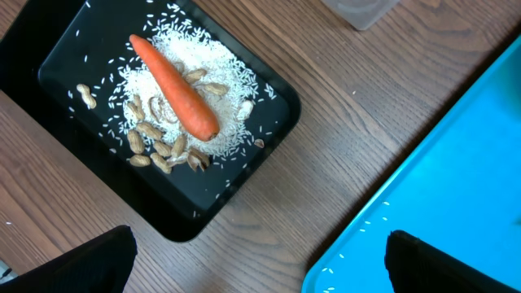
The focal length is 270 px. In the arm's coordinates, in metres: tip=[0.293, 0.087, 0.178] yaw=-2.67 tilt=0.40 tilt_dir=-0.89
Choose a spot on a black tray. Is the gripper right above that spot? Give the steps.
Black tray: at (44, 67)
Spot straight below the gripper: (275, 169)
Error right in the image ≈ -0.256 m
Error up in the image ≈ 0.106 m
Image right, in the arm's axes = (cos(yaw), sin(yaw)) = (cos(-2.67), sin(-2.67)) = (-0.891, -0.454)
Image up, in the arm's axes = (-sin(yaw), cos(yaw)) = (0.454, -0.891)
Move = error right × image right + error up × image up = -0.256 × (-0.891, -0.454) + 0.106 × (0.454, -0.891) = (0.276, 0.022) m
New position = tip + move = (0.293, 0.087) + (0.276, 0.022) = (0.569, 0.109) m
Distance to move = √(0.276² + 0.022²) = 0.277 m
Lined up (within 0.02 m)? 0.277 ≥ 0.02, so no
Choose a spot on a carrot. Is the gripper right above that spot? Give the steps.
Carrot: at (196, 116)
Spot straight below the gripper: (275, 169)
Error right in the image ≈ -0.070 m
Error up in the image ≈ 0.052 m
Image right, in the arm's axes = (cos(yaw), sin(yaw)) = (cos(-2.67), sin(-2.67)) = (-0.891, -0.454)
Image up, in the arm's axes = (-sin(yaw), cos(yaw)) = (0.454, -0.891)
Move = error right × image right + error up × image up = -0.070 × (-0.891, -0.454) + 0.052 × (0.454, -0.891) = (0.086, -0.015) m
New position = tip + move = (0.293, 0.087) + (0.086, -0.015) = (0.379, 0.072) m
Distance to move = √(0.086² + (-0.015)²) = 0.087 m
Lined up (within 0.02 m)? 0.087 ≥ 0.02, so no
